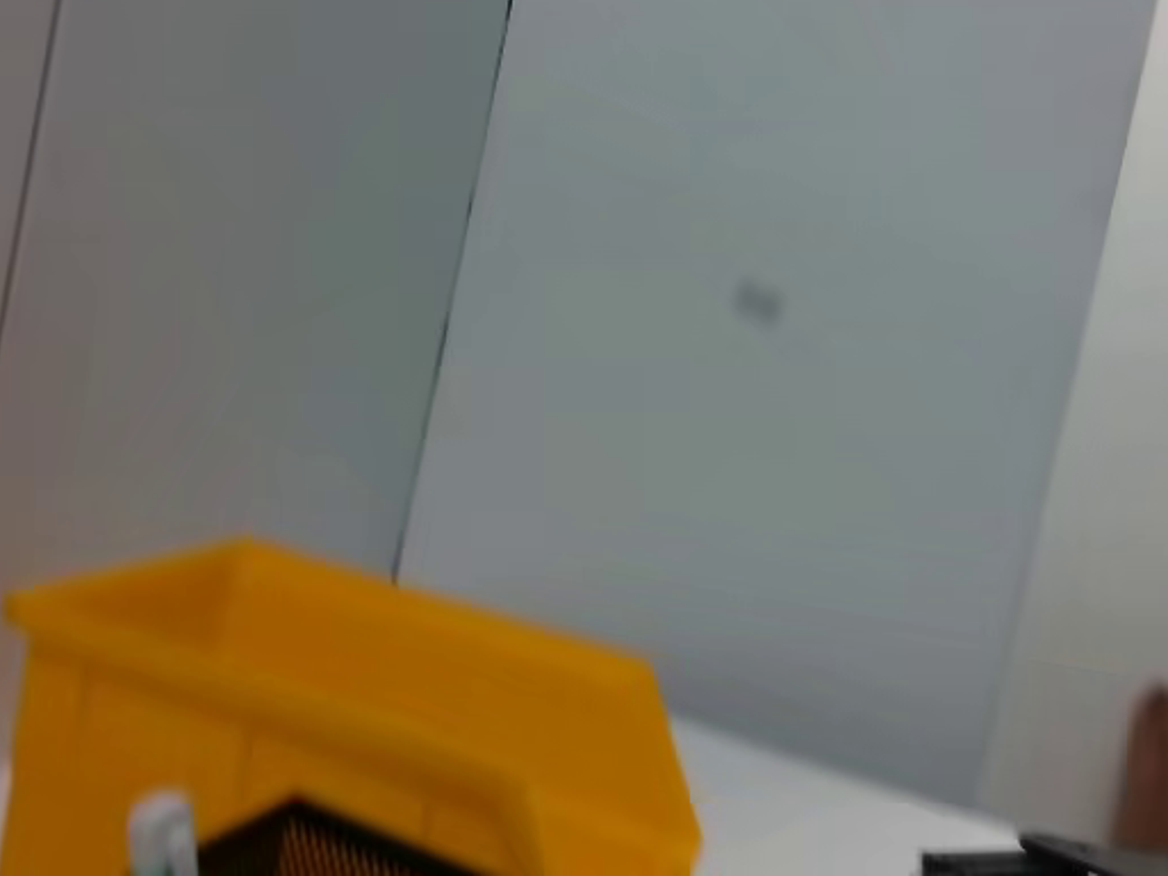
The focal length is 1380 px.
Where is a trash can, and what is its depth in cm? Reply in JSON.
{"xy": [340, 729], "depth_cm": 41.3}
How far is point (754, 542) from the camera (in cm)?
90.0
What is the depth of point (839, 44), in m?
0.886
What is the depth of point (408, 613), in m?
0.546
